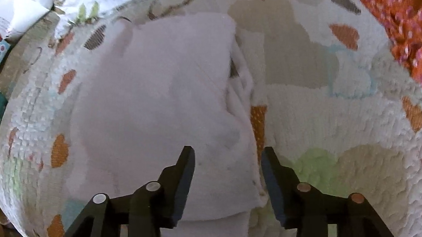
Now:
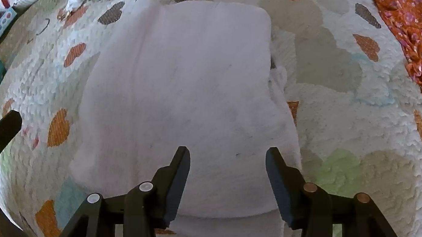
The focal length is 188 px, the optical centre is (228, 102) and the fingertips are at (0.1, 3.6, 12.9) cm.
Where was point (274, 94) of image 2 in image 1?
[229, 104]
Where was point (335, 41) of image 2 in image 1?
[308, 35]
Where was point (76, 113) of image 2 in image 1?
[72, 136]
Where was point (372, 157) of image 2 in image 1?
[352, 153]
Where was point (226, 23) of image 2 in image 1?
[188, 37]
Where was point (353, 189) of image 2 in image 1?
[330, 188]
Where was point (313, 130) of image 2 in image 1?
[283, 133]
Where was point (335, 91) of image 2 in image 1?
[309, 88]
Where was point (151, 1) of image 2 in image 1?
[124, 25]
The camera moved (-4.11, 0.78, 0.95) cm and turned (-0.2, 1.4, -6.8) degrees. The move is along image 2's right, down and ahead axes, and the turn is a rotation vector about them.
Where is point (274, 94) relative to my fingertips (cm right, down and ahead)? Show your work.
Same point in image 1: (229, 104)
Lens distortion: small
Corrected for the turn = (229, 104) rotated by (0.2, -1.4, 6.8) degrees = (224, 103)
Disparity in x = 224 - 274 = -50 px
Pixels from centre = 224 - 228 = -4 px
Depth = (focal length · move right - pixels from centre · move ahead) / disparity = (188 · (-4.11) - (-4) · 0.95) / (-50) = (-772.68 - (-3.8)) / (-50) = -768.88 / (-50) = 15.4 cm
Right of the camera = (x - centre x) · depth / focal length = (274 - 228) · 15.4 / 188 = 3.8 cm
Down from the camera = (y - centre y) · depth / focal length = (94 - 102) · 15.4 / 188 = -0.7 cm
Offset = (right, down, depth) - fingertips = (3.8, -0.7, 15.4) - (0.1, 3.6, 12.9) = (3.7, -4.3, 2.5) cm
If I closed now, would that point be between the fingertips? no
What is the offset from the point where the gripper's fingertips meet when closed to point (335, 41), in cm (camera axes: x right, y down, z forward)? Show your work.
Same point in image 1: (308, 35)
Lens distortion: too large to triangulate
Estimated depth ≈ 25.1 cm
Right of the camera ≈ 17.1 cm
Down from the camera ≈ -9.7 cm
Offset = (right, down, depth) - fingertips = (17.1, -9.7, 25.1) - (0.1, 3.6, 12.9) = (17.0, -13.3, 12.2) cm
If I closed now, would that point be between the fingertips? no
